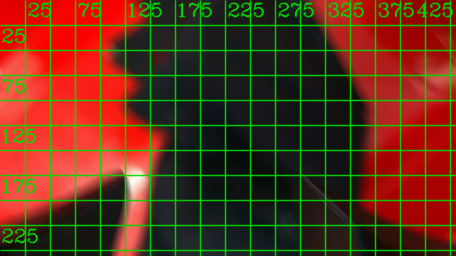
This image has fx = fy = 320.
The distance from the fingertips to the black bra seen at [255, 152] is 8.9 centimeters.
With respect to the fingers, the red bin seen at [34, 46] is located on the left.
